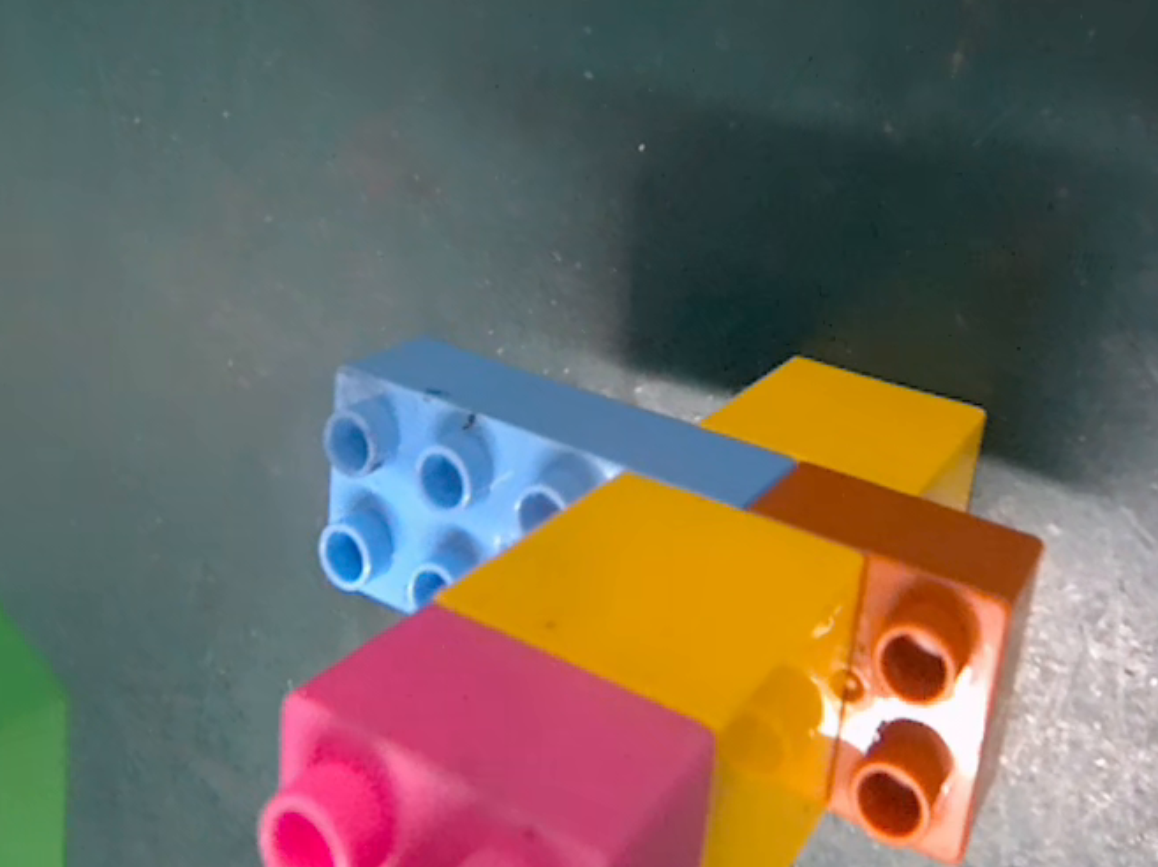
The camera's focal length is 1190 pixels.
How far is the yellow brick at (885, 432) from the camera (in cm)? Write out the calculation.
Physical size ~ 3.4 cm
Edge pixels: (746, 390), (977, 461)
Apparent size = sqrt((977 - 746)**2 + (461 - 390)**2) = 242 px
Depth = focal length * physical size / apparent size = 1190 * 3.4 / 242 = 16.7 cm
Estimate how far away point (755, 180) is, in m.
0.20
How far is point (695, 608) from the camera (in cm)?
11.7
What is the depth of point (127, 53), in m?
0.26
